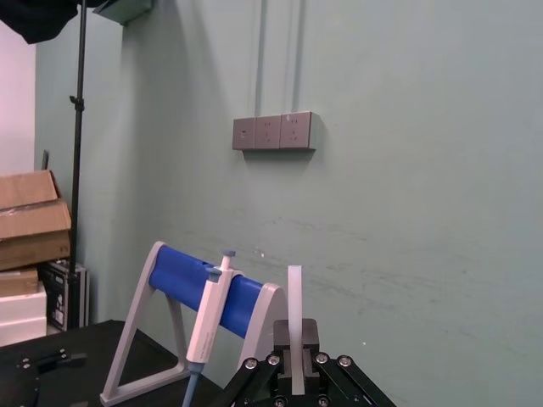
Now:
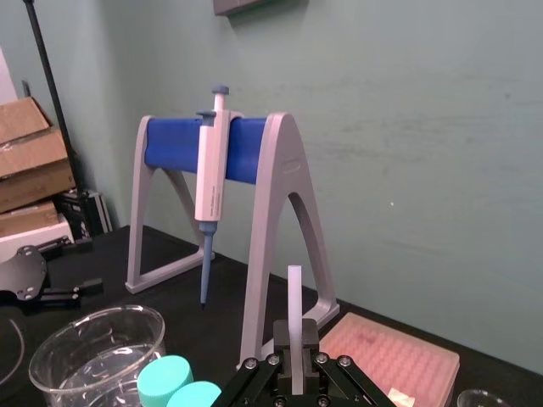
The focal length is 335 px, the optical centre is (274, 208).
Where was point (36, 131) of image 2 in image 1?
[44, 201]
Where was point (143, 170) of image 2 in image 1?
[146, 287]
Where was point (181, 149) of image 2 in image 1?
[184, 283]
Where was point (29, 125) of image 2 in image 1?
[39, 195]
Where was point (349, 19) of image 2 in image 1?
[341, 180]
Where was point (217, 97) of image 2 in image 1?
[225, 258]
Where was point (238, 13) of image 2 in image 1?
[252, 151]
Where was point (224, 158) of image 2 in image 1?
[221, 308]
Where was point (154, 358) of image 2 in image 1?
out of view
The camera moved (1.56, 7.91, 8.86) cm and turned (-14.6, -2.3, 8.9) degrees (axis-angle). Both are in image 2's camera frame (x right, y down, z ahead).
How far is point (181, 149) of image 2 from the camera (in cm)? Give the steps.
Same point in image 1: (184, 283)
Lens distortion: small
With the camera's turn undone = (184, 283) rotated by (14.6, 2.3, -8.9) degrees = (206, 208)
Disparity in y = 208 - 149 = 59 px
Pixels from centre = 208 - 208 = 0 px
Depth = (focal length * move down - pixels from centre * move ahead) / disparity = (335 * 7.91 - 0 * 8.86) / 59 = (2649.85 - 0) / 59 = 2649.85 / 59 = 44.9 cm
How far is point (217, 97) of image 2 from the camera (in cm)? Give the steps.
Same point in image 1: (225, 258)
Lens distortion: small
With the camera's turn undone = (225, 258) rotated by (14.6, 2.3, -8.9) degrees = (241, 178)
Disparity in y = 178 - 97 = 81 px
Pixels from centre = 178 - 208 = -30 px
Depth = (focal length * move down - pixels from centre * move ahead) / disparity = (335 * 7.91 - (-30) * 8.86) / 81 = (2649.85 - (-265.8)) / 81 = 2915.65 / 81 = 36.0 cm
